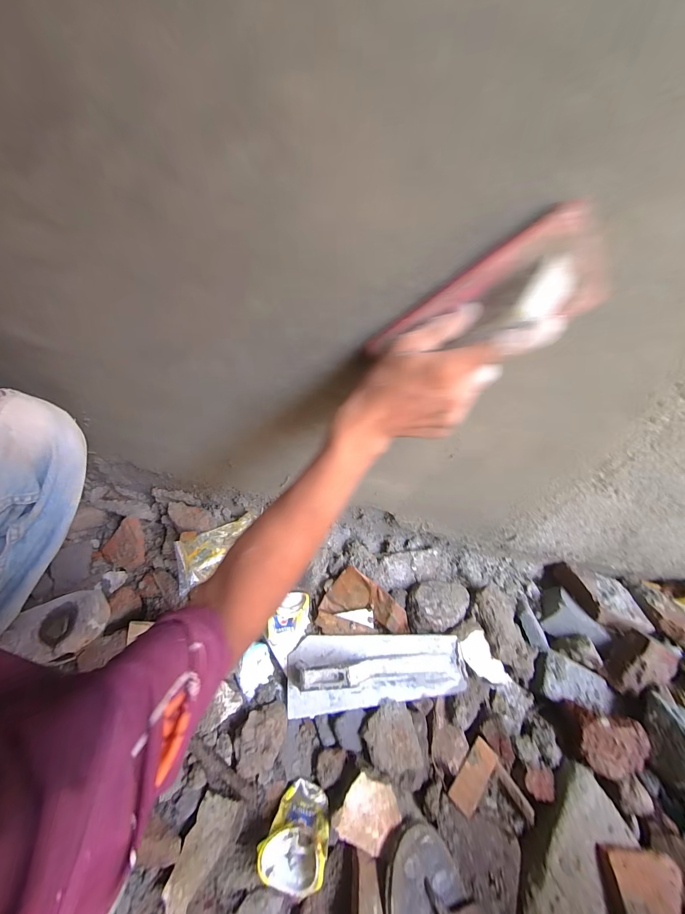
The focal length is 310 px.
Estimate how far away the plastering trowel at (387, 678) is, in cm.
50.6
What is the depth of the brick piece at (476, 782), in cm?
45.8
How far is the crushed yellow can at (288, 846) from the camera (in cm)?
39.8
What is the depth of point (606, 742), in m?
0.466
